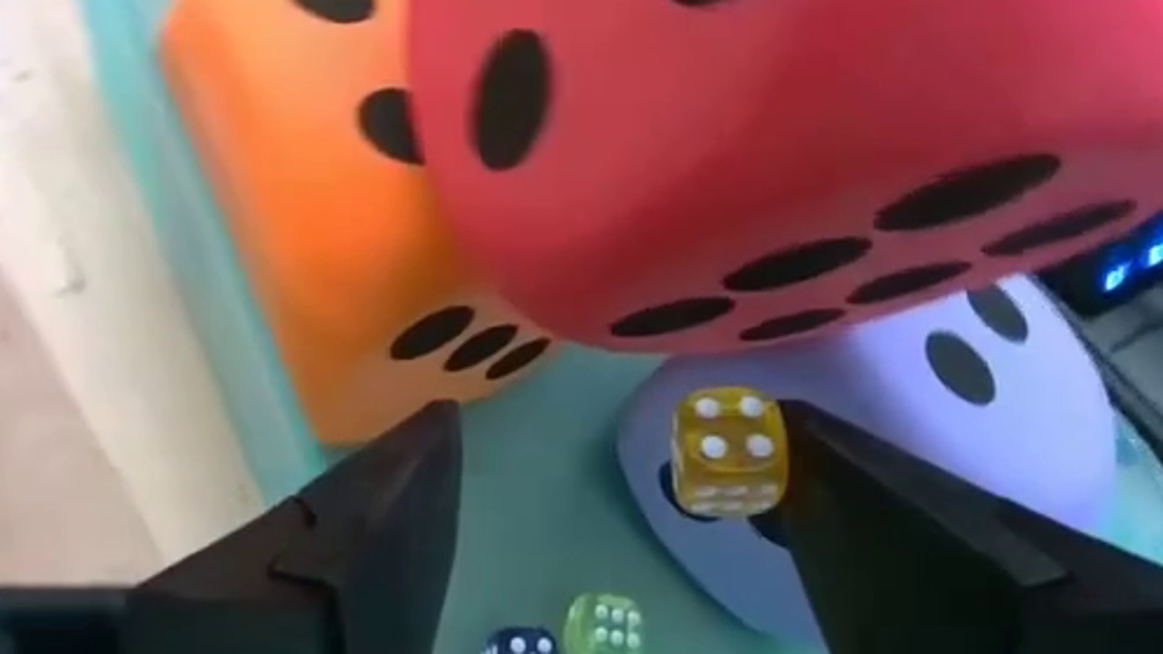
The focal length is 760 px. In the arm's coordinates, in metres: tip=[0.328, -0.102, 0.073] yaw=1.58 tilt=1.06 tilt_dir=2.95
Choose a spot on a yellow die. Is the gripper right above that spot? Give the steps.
Yellow die: pixel (727, 419)
Going straight down, the gripper lands at: (622, 432)
Offset right in the picture ≈ 0.008 m
Offset up in the picture ≈ -0.003 m
Picture right, in the arm's axes = (cos(yaw), sin(yaw)) = (cos(1.58), sin(1.58)) = (-0.009, 1.000)
Picture up, in the arm's axes = (-sin(yaw), cos(yaw)) = (-1.000, -0.009)
Move = offset right * picture right + offset up * picture up = 0.008 * (-0.009, 1.000) + (-0.003) * (-1.000, -0.009) = (0.003, 0.008) m
Target = tip + move = (0.328, -0.102) + (0.003, 0.008) = (0.331, -0.094) m
Distance to move = sqrt(0.003^2 + 0.008^2) = 0.009 m
Lined up (within 0.02 m)? 0.009 < 0.02, so yes
